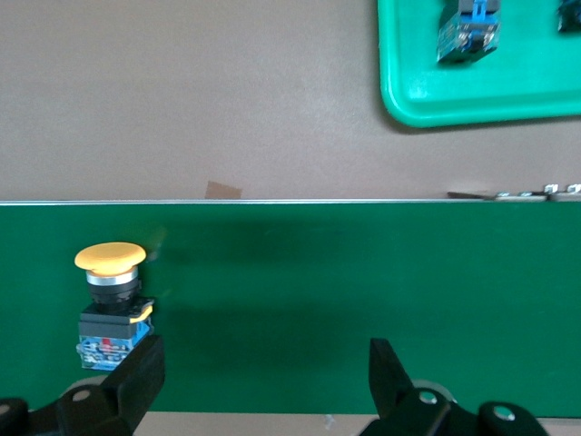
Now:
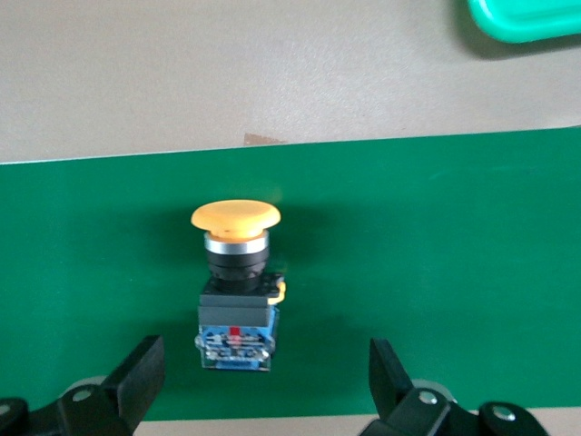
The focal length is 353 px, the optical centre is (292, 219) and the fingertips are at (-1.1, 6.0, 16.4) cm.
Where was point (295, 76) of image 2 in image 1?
[250, 138]
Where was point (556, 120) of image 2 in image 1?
[458, 183]
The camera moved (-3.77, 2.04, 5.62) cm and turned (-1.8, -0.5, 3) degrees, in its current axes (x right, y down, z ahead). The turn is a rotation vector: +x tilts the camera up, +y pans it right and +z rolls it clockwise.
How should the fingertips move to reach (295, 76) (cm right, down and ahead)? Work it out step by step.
Match in image 1: (250, 138)
Lens distortion: small
Without the rotation = (250, 138) rotated by (1.8, 0.5, -3) degrees = (248, 129)
Shift in y = 129 − 76 = 53 px
Pixels from centre = 129 − 219 = -90 px
Depth = (focal length × move down − pixels from centre × move ahead) / shift = (353 × 2.04 − (-90) × 5.62) / 53 = (720.12 − (-505.8)) / 53 = 1225.92 / 53 = 23.1 cm
Right of the camera = (x − centre x) × depth / focal length = (295 − 292) × 23.1 / 353 = 0.2 cm
Down from the camera = (y − centre y) × depth / focal length = (76 − 219) × 23.1 / 353 = -9.4 cm
Offset = (right, down, depth) − fingertips = (0.2, -9.4, 23.1) − (-1.1, 6.0, 16.4) = (1.3, -15.4, 6.7) cm
Would closing now pinch that exact spot? no
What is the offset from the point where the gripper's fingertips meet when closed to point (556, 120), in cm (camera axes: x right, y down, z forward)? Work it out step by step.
Match in image 1: (458, 183)
Lens distortion: small
Without the rotation = (458, 183) rotated by (1.8, 0.5, -3) degrees = (460, 163)
Shift in x = 460 − 556 = -96 px
Pixels from centre = 460 − 292 = 168 px
Depth = (focal length × move right − pixels from centre × move ahead) / shift = (353 × (-3.77) − 168 × 5.62) / (-96) = (-1330.81 − 944.16) / (-96) = -2274.97 / (-96) = 23.7 cm
Right of the camera ≈ 18.0 cm
Down from the camera ≈ -6.7 cm
Offset = (right, down, depth) − fingertips = (18.0, -6.7, 23.7) − (-1.1, 6.0, 16.4) = (19.1, -12.7, 7.3) cm
Would closing now pinch that exact spot? no
